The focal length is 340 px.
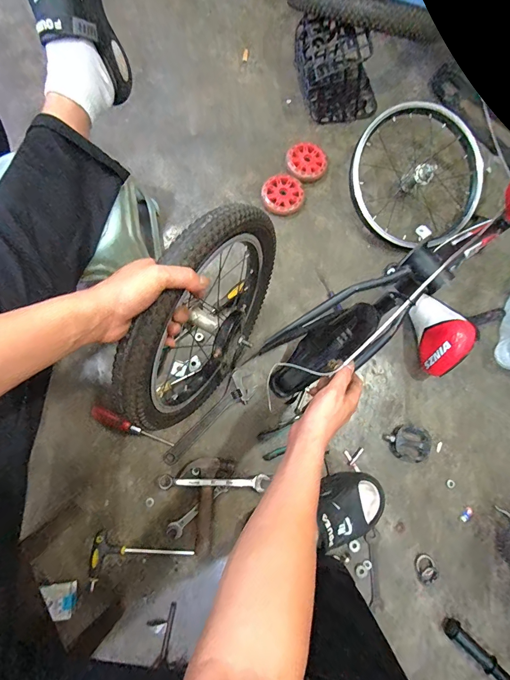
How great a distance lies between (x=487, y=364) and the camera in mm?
761

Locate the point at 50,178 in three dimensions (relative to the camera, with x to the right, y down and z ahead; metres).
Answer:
(-0.291, -0.231, 0.489)

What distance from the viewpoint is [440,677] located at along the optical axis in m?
0.647

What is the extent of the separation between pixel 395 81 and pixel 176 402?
0.999 m

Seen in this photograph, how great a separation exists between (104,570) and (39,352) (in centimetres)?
55.0

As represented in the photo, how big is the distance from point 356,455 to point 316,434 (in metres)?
0.336

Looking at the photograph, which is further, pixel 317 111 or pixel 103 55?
pixel 317 111

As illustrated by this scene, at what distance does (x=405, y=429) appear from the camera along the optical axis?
726mm

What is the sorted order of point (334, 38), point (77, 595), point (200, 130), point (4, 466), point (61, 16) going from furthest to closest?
1. point (200, 130)
2. point (334, 38)
3. point (77, 595)
4. point (61, 16)
5. point (4, 466)

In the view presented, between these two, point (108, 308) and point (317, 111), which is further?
point (317, 111)

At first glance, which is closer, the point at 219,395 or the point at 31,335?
the point at 31,335

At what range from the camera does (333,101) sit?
2.759 ft

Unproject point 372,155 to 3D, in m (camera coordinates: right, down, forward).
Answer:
(0.290, -0.454, 0.847)

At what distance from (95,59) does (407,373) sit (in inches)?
32.38

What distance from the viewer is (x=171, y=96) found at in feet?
2.951

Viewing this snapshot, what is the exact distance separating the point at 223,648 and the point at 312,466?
18.9cm

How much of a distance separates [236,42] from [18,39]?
0.579 m

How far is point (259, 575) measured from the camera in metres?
0.307

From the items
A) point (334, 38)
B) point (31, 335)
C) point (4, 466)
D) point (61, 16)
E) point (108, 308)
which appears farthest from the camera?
point (334, 38)

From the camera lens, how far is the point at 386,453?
0.729 m

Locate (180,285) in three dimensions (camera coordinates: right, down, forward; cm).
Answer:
(-8.1, -5.9, 37.5)

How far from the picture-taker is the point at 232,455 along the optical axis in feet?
2.343

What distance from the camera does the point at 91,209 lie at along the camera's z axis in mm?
536
